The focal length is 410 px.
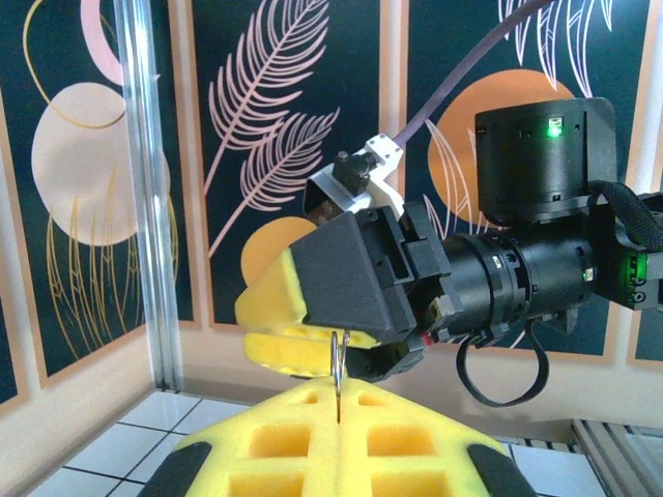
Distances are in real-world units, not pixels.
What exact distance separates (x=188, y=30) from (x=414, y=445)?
76.3 centimetres

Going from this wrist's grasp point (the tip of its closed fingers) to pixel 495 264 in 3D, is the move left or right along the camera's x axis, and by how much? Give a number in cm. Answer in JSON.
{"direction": "right", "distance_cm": 8.8}

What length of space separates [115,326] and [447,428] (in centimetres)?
73.8

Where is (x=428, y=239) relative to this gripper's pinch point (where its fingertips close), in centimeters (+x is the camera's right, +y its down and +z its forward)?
(4.6, -3.9, 10.1)

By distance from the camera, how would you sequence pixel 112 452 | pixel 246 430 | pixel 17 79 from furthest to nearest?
pixel 112 452
pixel 17 79
pixel 246 430

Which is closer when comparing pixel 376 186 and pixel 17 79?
pixel 376 186

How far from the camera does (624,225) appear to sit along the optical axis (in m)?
0.218

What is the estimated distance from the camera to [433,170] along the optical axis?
633 millimetres

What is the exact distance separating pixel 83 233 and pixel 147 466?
0.350 meters

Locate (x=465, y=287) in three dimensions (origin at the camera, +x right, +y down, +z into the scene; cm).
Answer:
(7.0, 1.9, 21.2)

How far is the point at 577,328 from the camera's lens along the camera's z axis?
62.8 cm

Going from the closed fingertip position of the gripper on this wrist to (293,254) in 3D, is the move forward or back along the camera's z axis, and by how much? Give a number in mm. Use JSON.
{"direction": "forward", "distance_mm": 85}

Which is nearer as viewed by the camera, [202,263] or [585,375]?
[585,375]

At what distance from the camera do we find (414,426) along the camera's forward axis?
71 millimetres

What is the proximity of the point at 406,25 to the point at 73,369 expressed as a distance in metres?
0.712

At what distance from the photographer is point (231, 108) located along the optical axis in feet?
2.245

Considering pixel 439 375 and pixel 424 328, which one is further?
pixel 439 375

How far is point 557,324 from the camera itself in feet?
0.815

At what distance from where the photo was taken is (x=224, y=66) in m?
0.672

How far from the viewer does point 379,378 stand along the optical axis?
0.241 m

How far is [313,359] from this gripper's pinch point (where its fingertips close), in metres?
0.135

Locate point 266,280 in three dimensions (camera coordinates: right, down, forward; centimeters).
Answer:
(-2.8, 1.3, 18.0)

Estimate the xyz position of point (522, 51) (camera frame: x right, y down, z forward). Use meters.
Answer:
(0.272, -0.281, 0.571)

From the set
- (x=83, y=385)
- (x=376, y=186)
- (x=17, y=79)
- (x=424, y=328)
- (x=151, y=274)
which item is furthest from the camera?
(x=151, y=274)

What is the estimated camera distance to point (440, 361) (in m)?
0.688

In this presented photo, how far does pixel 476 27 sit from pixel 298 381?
2.113 ft

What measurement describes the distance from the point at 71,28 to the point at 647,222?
71.7 centimetres
